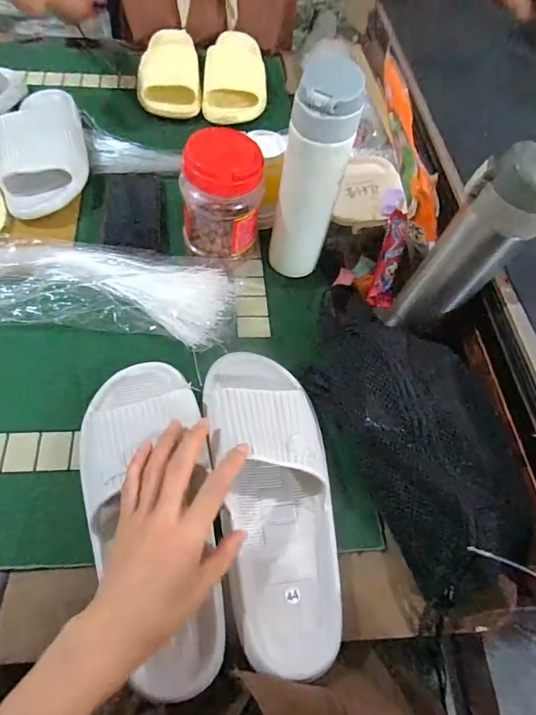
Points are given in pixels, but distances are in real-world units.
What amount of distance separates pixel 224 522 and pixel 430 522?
19.4cm

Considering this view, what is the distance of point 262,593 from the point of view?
13.91 inches

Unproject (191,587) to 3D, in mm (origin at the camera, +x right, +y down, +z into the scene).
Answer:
(-55, 163, 300)

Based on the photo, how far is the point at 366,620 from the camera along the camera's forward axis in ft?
1.243

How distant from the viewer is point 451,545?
1.325ft

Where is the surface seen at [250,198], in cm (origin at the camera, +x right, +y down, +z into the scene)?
(-2.1, -18.3, 50.5)

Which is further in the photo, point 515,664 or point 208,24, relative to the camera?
point 515,664

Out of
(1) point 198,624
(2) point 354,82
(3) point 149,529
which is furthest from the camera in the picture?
(2) point 354,82

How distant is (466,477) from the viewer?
1.369ft

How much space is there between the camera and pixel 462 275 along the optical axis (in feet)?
1.463

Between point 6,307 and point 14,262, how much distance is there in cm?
5.8

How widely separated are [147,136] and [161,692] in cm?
70.5

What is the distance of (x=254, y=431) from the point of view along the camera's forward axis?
38.0 cm

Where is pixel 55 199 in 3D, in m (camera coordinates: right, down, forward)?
(-0.282, -0.208, 0.560)

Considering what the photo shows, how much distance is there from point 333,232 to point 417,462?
33.2cm

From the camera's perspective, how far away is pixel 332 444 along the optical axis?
0.450m

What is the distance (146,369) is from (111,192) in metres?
0.305

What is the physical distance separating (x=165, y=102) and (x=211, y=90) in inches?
3.07

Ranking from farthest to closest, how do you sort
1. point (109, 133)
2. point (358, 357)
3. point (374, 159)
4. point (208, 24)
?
point (208, 24) → point (109, 133) → point (374, 159) → point (358, 357)

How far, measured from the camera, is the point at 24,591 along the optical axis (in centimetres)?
35.2

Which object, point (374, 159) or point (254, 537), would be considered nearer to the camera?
point (254, 537)

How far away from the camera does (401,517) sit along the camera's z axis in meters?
0.418

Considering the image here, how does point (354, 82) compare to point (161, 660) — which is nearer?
point (161, 660)
